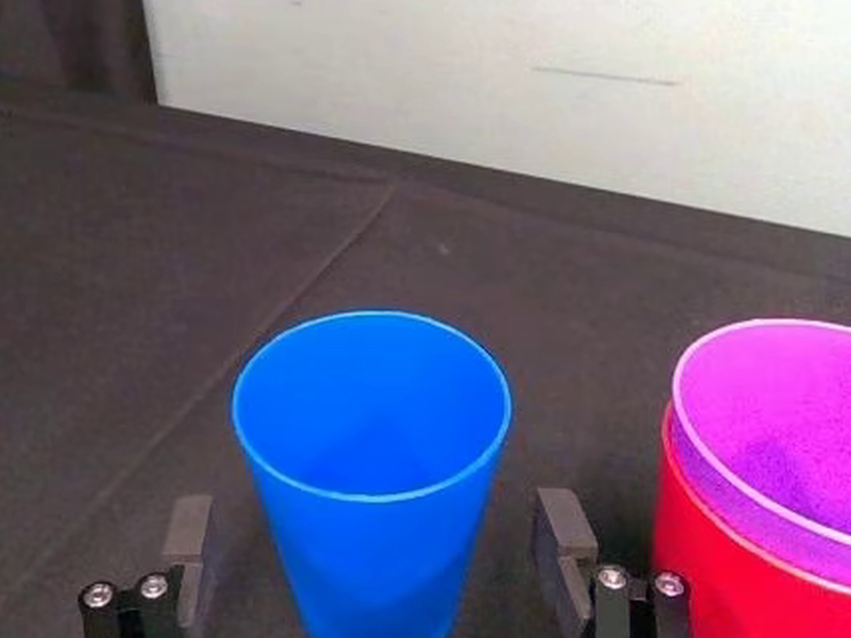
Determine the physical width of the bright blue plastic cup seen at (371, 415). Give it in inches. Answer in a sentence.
The real width of the bright blue plastic cup seen at (371, 415) is roughly 2.2 inches.

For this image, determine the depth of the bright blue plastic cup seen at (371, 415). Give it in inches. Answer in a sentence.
The range from the camera to the bright blue plastic cup seen at (371, 415) is 8.8 inches.

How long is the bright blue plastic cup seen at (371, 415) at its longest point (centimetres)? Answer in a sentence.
Along its longest axis, the bright blue plastic cup seen at (371, 415) measures 9.0 centimetres.

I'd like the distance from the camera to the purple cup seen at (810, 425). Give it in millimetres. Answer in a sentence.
The purple cup seen at (810, 425) has a depth from the camera of 188 millimetres.

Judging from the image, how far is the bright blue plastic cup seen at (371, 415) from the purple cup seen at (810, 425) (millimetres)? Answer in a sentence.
The bright blue plastic cup seen at (371, 415) and the purple cup seen at (810, 425) sit about 110 millimetres from each other.

